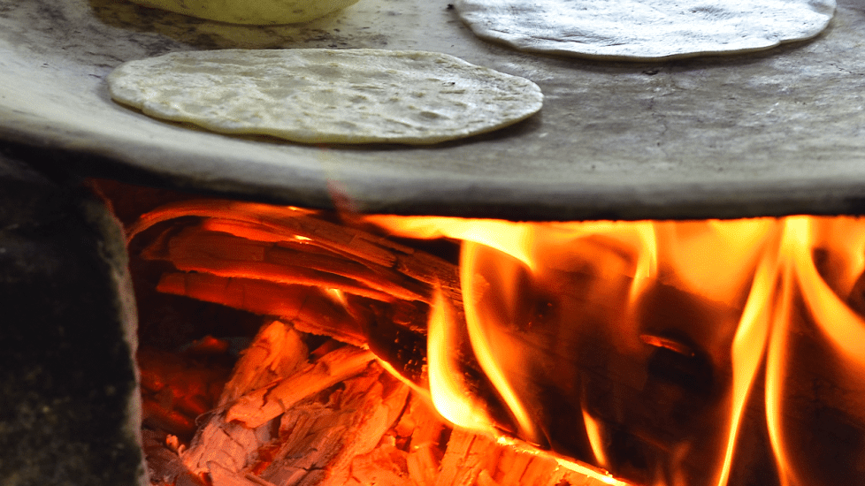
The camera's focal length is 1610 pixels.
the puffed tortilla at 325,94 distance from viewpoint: 56 centimeters
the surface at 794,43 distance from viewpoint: 62 centimeters
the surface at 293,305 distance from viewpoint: 66 centimeters
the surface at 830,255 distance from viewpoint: 54 centimeters
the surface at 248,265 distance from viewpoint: 64 centimeters
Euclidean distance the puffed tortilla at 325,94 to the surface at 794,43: 18 centimeters
